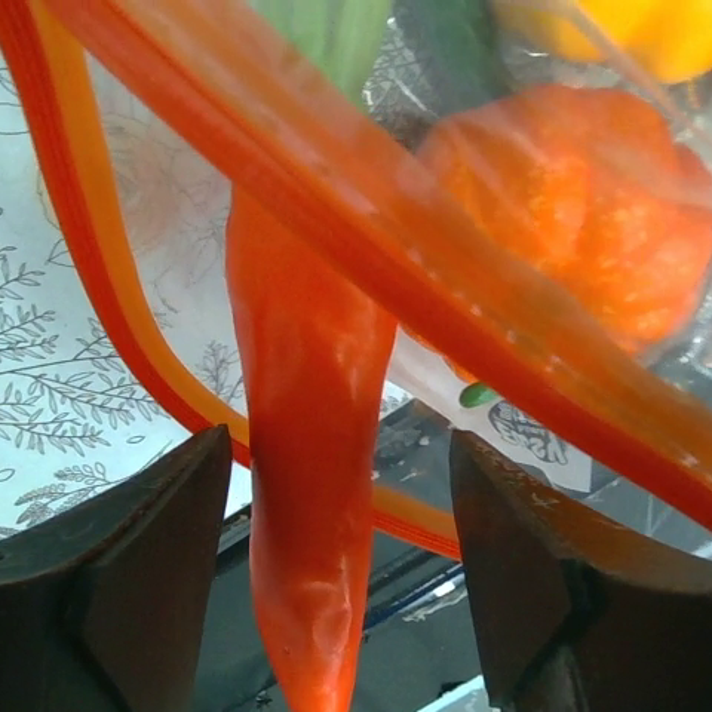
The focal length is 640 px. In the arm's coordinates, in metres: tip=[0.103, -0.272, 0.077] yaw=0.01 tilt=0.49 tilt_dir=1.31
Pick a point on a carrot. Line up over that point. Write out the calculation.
Carrot: at (315, 333)
Going straight down, the gripper lands at: (337, 443)
Offset right in the picture ≈ -0.007 m
Offset up in the picture ≈ 0.033 m
Picture right, in the arm's axes = (cos(yaw), sin(yaw)) = (cos(0.01), sin(0.01)) = (1.000, 0.010)
Picture up, in the arm's axes = (-sin(yaw), cos(yaw)) = (-0.010, 1.000)
Move = offset right * picture right + offset up * picture up = -0.007 * (1.000, 0.010) + 0.033 * (-0.010, 1.000) = (-0.007, 0.033) m
Goal = tip + move = (0.103, -0.272) + (-0.007, 0.033) = (0.096, -0.239) m
Length of the move = sqrt((-0.007)^2 + 0.033^2) = 0.034 m
Lined up before the move (within 0.02 m)? 0.034 >= 0.02, so no
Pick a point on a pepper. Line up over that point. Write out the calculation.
Pepper: at (678, 36)
Going straight down, the gripper lands at: (337, 443)
Offset right in the picture ≈ 0.073 m
Offset up in the picture ≈ 0.087 m
Picture right, in the arm's axes = (cos(yaw), sin(yaw)) = (cos(0.01), sin(0.01)) = (1.000, 0.010)
Picture up, in the arm's axes = (-sin(yaw), cos(yaw)) = (-0.010, 1.000)
Move = offset right * picture right + offset up * picture up = 0.073 * (1.000, 0.010) + 0.087 * (-0.010, 1.000) = (0.072, 0.088) m
Goal = tip + move = (0.103, -0.272) + (0.072, 0.088) = (0.175, -0.184) m
Length of the move = sqrt(0.072^2 + 0.088^2) = 0.114 m
Lined up before the move (within 0.02 m)? 0.114 >= 0.02, so no
